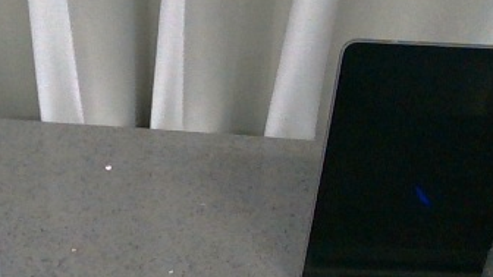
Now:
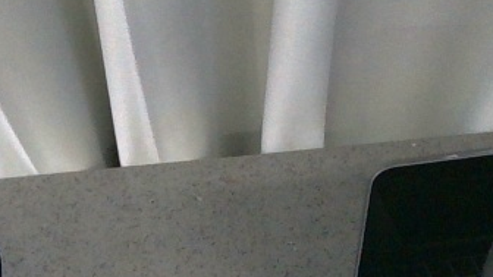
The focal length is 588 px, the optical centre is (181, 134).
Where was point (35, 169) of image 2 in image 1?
[83, 117]
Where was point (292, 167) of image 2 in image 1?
[287, 148]
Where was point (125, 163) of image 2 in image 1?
[155, 120]
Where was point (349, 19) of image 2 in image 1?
[345, 34]
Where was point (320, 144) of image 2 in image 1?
[311, 135]
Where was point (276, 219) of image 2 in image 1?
[270, 175]
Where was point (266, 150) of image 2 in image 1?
[268, 132]
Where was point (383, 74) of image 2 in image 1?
hidden
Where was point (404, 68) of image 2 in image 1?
hidden
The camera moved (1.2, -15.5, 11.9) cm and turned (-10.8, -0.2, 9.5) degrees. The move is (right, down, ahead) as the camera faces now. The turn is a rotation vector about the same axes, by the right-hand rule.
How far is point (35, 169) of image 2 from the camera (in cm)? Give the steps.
Same point in image 1: (83, 117)
Lens distortion: small
Without the rotation = (83, 117) rotated by (10.8, 0.2, -9.5) degrees = (72, 21)
Disparity in y = 21 - 169 = -148 px
Pixels from centre = 21 - 134 = -113 px
Depth = (focal length * move down - pixels from centre * move ahead) / disparity = (588 * (-15.5) - (-113) * 11.9) / (-148) = (-9114 - (-1344.7)) / (-148) = -7769.3 / (-148) = 52.5 cm
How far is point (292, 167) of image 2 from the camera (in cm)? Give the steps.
Same point in image 1: (287, 148)
Lens distortion: small
Without the rotation = (287, 148) rotated by (10.8, 0.2, -9.5) degrees = (282, 18)
Disparity in y = 18 - 167 = -149 px
Pixels from centre = 18 - 134 = -116 px
Depth = (focal length * move down - pixels from centre * move ahead) / disparity = (588 * (-15.5) - (-116) * 11.9) / (-149) = (-9114 - (-1380.4)) / (-149) = -7733.6 / (-149) = 51.9 cm
